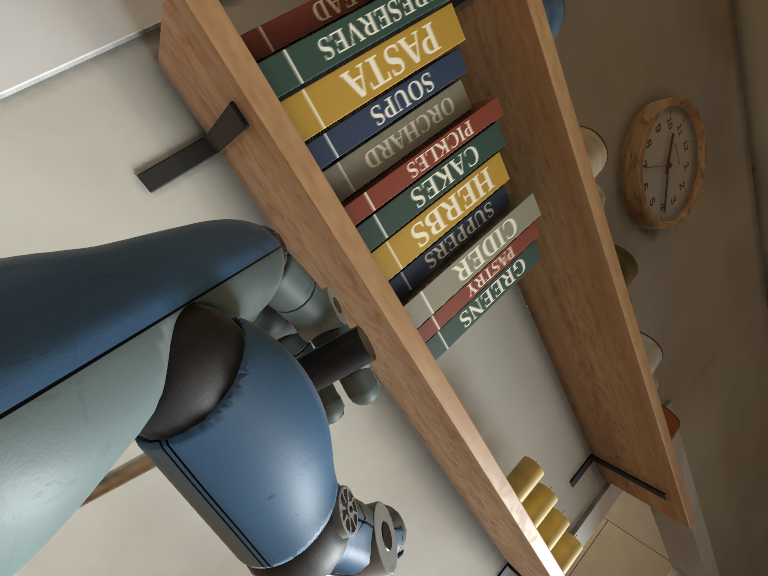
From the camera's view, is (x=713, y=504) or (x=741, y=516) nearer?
(x=713, y=504)

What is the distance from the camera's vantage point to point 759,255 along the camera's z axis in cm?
139.1

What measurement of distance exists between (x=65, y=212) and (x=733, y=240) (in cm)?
166.5

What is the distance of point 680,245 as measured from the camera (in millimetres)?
1117

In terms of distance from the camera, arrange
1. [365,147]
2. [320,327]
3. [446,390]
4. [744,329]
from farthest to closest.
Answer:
[744,329] > [446,390] > [365,147] > [320,327]

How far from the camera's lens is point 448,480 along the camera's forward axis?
0.806m

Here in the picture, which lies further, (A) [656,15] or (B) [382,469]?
(A) [656,15]

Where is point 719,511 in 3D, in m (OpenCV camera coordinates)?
(1.292, 0.860, 1.568)

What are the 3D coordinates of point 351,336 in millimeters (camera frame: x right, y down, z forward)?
(-19, 29, 241)

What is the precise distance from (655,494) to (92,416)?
3.836ft

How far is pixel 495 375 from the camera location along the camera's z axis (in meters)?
0.828

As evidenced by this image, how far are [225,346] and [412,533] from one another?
0.814m

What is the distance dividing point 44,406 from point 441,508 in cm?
86.6

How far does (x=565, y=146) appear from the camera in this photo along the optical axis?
21.11 inches

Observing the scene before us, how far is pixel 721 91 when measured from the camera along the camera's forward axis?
1102 mm

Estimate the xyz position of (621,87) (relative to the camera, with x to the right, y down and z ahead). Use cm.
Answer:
(51.8, -43.7, 88.9)

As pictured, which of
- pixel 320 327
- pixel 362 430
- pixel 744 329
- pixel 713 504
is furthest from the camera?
pixel 713 504

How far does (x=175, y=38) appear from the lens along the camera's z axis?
1.197 feet

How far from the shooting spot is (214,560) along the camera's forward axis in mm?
591

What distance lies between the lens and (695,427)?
1.343m

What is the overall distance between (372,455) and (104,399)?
68.1cm

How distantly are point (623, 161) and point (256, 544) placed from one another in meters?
1.049
